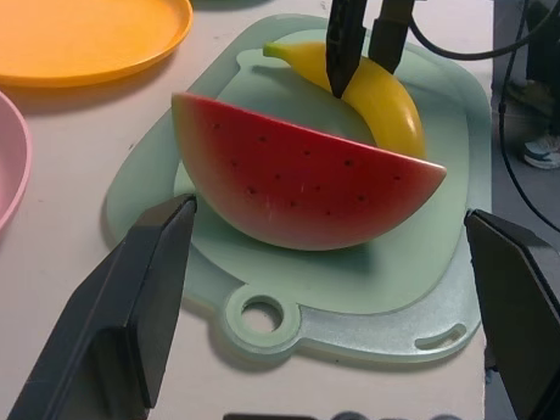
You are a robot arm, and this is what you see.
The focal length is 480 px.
1. The banana stays where it is. Does the yellow plate @ (32, 18) need to be moved left or right to reach it?
right
2. hey, quick one: if someone slid the watermelon wedge over to the yellow plate @ (32, 18), would it be getting closer to the camera or farther from it?
farther
3. For the yellow plate @ (32, 18) to reach the banana, which vertical direction in the image does it need to move?
down
4. Taking the watermelon wedge as the starting point, is the yellow plate @ (32, 18) up or down in the frame?
up
5. Toward which side of the frame must the yellow plate @ (32, 18) be moved to get to the watermelon wedge? Say left or right.
right
6. Thinking about the banana, would the watermelon wedge need to go farther away from the camera or closer to the camera to end up in the same spot?
farther
